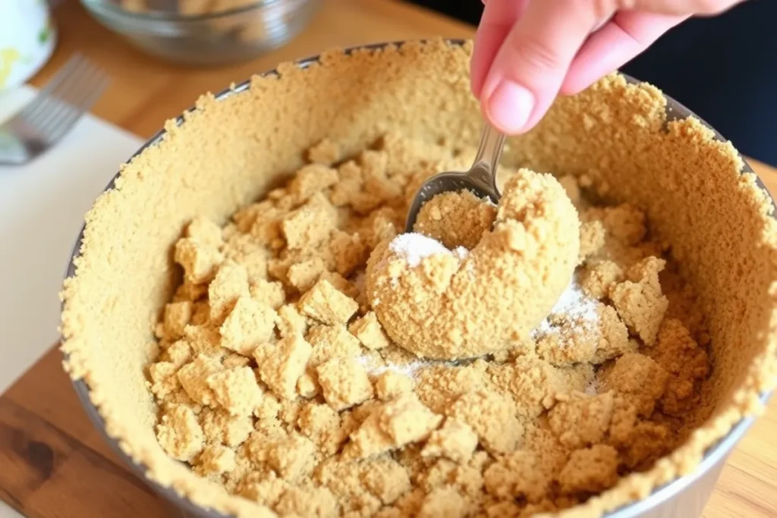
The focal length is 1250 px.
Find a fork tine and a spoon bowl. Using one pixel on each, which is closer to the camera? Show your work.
Fork tine: pixel (72, 101), depth: about 44.4 cm
Spoon bowl: pixel (465, 179), depth: about 35.8 cm
Comparison: 35.8 < 44.4
Answer: spoon bowl
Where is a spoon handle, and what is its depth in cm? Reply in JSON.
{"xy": [489, 152], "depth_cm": 34.9}
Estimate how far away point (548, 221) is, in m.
0.318
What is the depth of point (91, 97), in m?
0.446
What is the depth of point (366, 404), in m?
0.327
